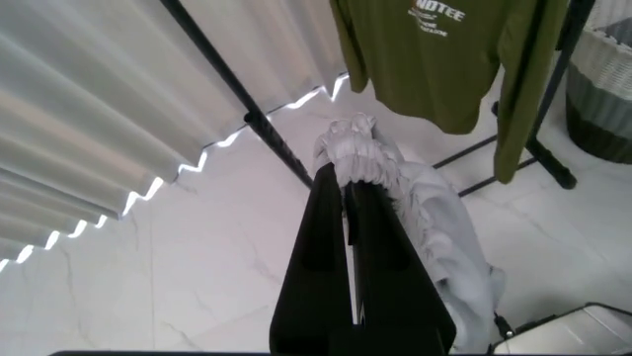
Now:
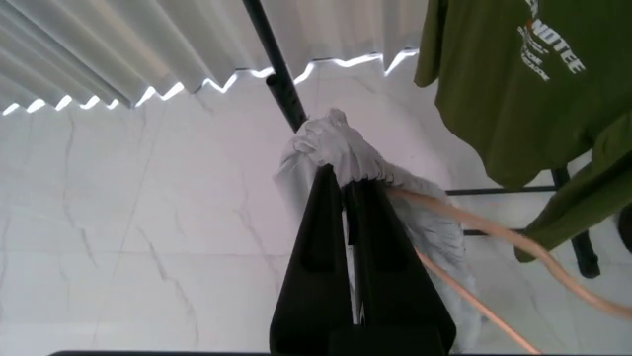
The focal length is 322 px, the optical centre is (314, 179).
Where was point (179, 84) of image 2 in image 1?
[157, 179]
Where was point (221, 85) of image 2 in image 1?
[195, 165]
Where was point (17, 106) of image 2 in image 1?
[7, 261]
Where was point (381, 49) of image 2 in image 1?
[321, 81]
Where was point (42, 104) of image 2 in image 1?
[32, 249]
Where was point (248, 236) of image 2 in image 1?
[271, 284]
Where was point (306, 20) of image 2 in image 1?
[250, 81]
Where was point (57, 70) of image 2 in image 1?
[41, 209]
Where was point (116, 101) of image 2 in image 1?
[103, 217]
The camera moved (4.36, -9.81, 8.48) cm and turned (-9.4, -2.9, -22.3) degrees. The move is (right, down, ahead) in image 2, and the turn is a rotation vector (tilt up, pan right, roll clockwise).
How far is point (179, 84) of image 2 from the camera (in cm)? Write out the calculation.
In image 1: (157, 179)
Lens distortion: small
Without the rotation = (157, 179) rotated by (9.4, 2.9, 22.3) degrees = (194, 70)
Shift in x = 194 − 179 = 15 px
Pixels from centre = 194 − 314 = -120 px
Depth = (focal length × move right − pixels from centre × move ahead) ÷ shift = (322 × 4.36 − (-120) × 8.48) ÷ 15 = (1403.92 − (-1017.6)) ÷ 15 = 2421.52 ÷ 15 = 161.4 cm
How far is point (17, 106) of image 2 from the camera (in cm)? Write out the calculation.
In image 1: (7, 261)
Lens distortion: too large to triangulate
Estimated depth ≈ 190.0 cm
